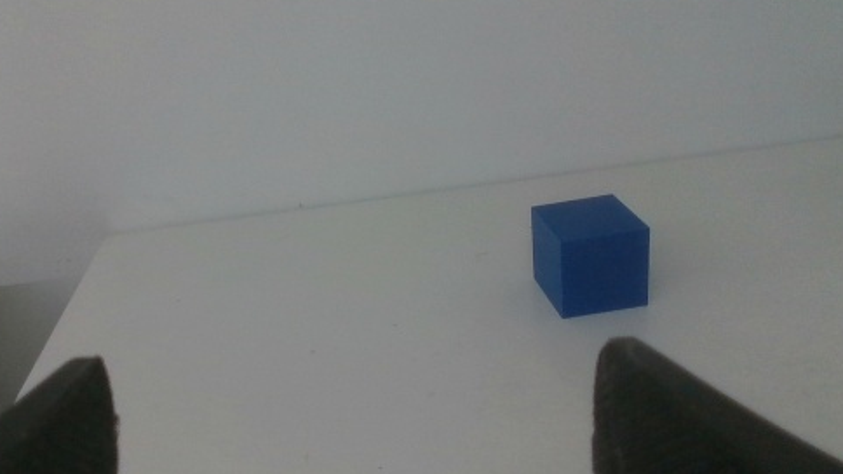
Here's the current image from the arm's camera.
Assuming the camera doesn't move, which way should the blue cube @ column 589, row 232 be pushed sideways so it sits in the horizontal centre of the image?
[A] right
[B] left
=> [B] left
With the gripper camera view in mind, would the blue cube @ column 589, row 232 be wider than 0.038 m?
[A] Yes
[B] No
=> [A] Yes
